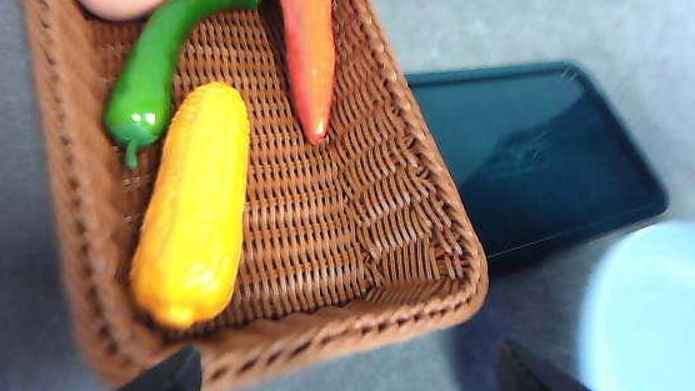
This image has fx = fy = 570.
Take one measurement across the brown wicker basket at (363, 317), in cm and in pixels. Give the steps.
Physical size ≈ 19.7 cm
Opposite edges: (49, 168), (419, 112)
Size in the image = sqrt((419 - 49)^2 + (168 - 112)^2) = 374 px
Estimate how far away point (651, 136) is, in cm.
53.7
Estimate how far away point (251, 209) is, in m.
0.322
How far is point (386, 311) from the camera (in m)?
0.267
